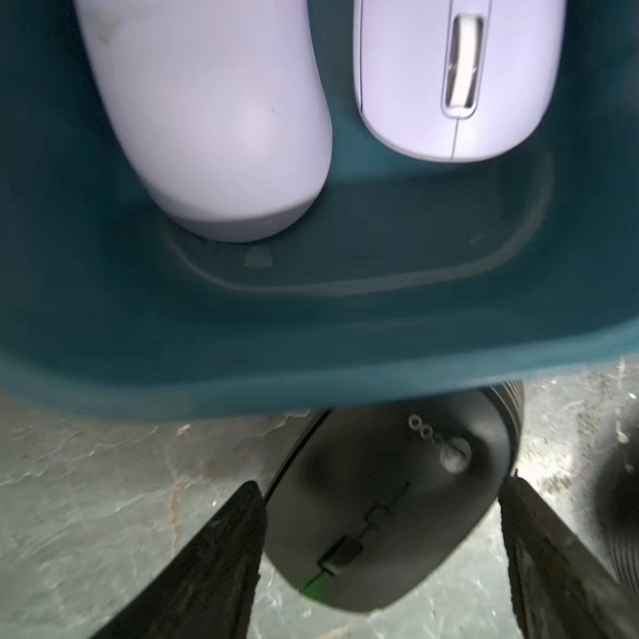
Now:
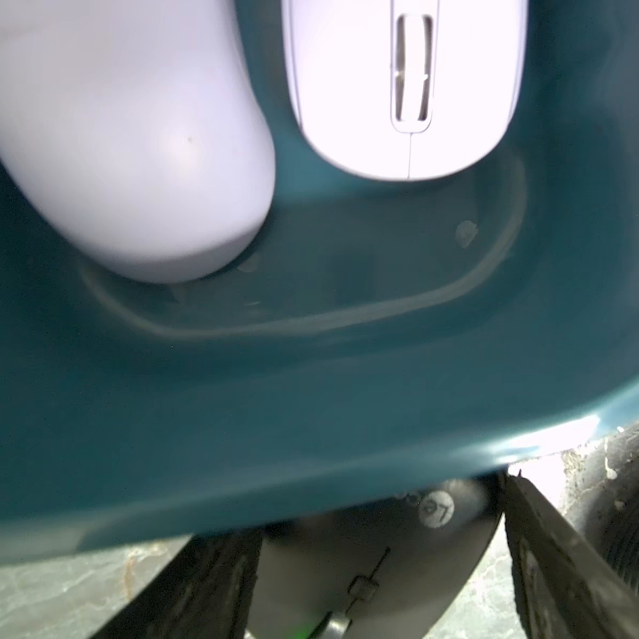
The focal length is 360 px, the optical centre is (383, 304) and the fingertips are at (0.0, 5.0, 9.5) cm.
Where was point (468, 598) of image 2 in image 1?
[484, 547]
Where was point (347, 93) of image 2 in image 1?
[406, 82]
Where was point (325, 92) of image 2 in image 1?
[386, 81]
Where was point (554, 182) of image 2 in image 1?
[580, 170]
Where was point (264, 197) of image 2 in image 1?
[324, 172]
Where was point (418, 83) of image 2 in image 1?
[468, 75]
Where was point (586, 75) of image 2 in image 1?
[612, 75]
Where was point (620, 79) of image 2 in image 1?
out of view
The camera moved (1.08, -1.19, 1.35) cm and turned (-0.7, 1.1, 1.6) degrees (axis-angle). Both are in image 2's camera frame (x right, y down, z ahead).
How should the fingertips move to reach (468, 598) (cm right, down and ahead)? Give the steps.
Match in image 1: (484, 547)
Lens distortion: small
Corrected for the turn = (484, 547) rotated by (0.7, -1.1, -1.6) degrees = (482, 537)
Parallax in y = 537 - 598 = -61 px
Pixels from centre = 537 - 304 = 233 px
Depth = (focal length · move down - pixels from centre · move ahead) / parallax = (360 · (-1.19) - 233 · 1.35) / (-61) = (-428.4 - 314.55) / (-61) = -742.95 / (-61) = 12.2 cm
Right of the camera ≈ 2.9 cm
Down from the camera ≈ 9.4 cm
Offset = (right, down, depth) - fingertips = (2.9, 9.4, 12.2) - (0.0, 5.0, 9.5) = (2.9, 4.4, 2.7) cm
Would closing now pinch that exact spot? no
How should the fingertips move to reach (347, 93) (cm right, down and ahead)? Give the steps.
Match in image 1: (406, 82)
Lens distortion: small
Corrected for the turn = (406, 82) rotated by (0.7, -1.1, -1.6) degrees = (393, 76)
Parallax in x = 393 - 347 = 46 px
Pixels from centre = 393 - 383 = 10 px
Depth = (focal length · move right - pixels from centre · move ahead) / parallax = (360 · 1.08 - 10 · 1.35) / 46 = (388.8 - 13.5) / 46 = 375.3 / 46 = 8.2 cm
Right of the camera ≈ -0.8 cm
Down from the camera ≈ -4.5 cm
Offset = (right, down, depth) - fingertips = (-0.8, -4.5, 8.2) - (0.0, 5.0, 9.5) = (-0.8, -9.5, -1.3) cm
Would closing now pinch that exact spot? no
